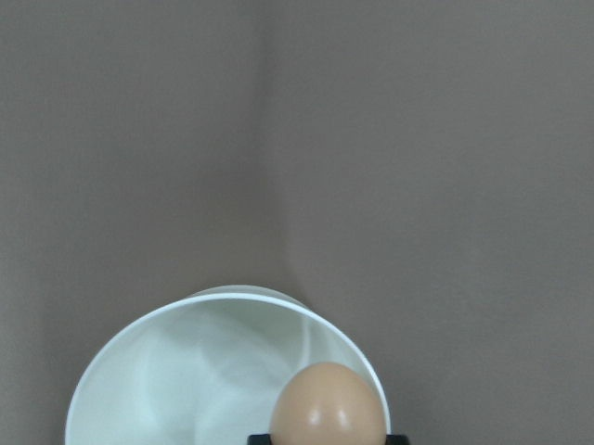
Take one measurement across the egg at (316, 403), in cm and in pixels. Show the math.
Real span ~ 3.7 cm
Edges: (276, 403), (380, 403)
Apparent span = 380 - 276 = 104 px
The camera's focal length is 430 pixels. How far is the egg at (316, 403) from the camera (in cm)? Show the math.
Distance = focal length * real span / apparent span = 430 * 3.7 / 104 = 15.3 cm
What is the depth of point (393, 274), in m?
0.20
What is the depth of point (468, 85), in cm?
18.4
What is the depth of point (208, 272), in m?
0.19
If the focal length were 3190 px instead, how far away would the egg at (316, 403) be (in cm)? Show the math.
Distance = focal length * real span / apparent span = 3190 * 3.7 / 104 = 113.5 cm
